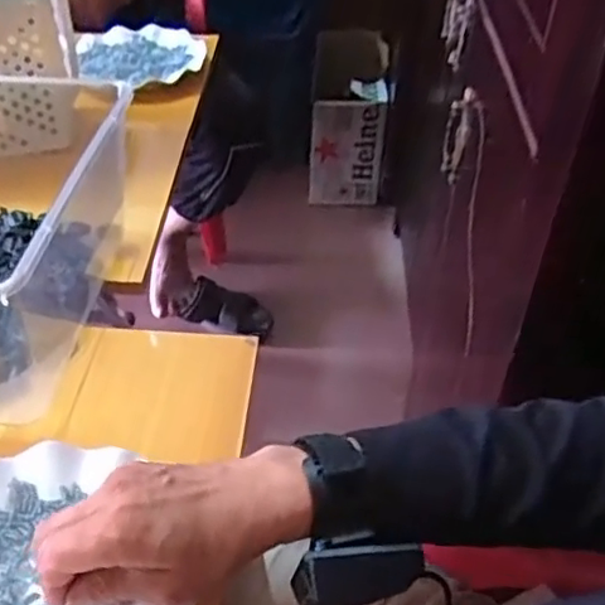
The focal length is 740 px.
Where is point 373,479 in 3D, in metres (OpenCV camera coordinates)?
(0.038, 0.098, 0.395)

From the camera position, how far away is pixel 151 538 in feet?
1.138

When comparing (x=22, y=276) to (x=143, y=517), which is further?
(x=22, y=276)

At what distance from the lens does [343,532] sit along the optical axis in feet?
1.290

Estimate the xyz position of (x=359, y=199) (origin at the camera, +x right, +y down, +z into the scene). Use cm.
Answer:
(12.3, -21.6, 172.5)

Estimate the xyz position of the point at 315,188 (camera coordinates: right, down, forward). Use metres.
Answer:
(0.023, -0.235, 1.675)

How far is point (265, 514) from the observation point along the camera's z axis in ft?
1.235

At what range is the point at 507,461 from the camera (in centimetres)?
40.5

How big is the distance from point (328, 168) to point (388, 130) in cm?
14.7

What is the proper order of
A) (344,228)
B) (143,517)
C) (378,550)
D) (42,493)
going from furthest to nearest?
(344,228)
(42,493)
(378,550)
(143,517)

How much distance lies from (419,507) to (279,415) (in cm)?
81.2

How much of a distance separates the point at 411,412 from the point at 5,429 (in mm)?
819

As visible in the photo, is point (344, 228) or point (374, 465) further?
point (344, 228)

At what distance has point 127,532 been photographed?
344 millimetres

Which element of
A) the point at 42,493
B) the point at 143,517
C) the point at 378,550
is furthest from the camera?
the point at 42,493

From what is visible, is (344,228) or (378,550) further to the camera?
(344,228)

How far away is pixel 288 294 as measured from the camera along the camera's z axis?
1.544 m

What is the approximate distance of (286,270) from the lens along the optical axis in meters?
1.559

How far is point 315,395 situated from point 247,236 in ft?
1.491

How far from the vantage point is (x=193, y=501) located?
0.368 m

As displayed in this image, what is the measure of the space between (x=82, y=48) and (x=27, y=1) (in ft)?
0.990

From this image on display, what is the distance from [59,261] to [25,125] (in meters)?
0.253

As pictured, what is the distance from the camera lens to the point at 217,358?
607mm
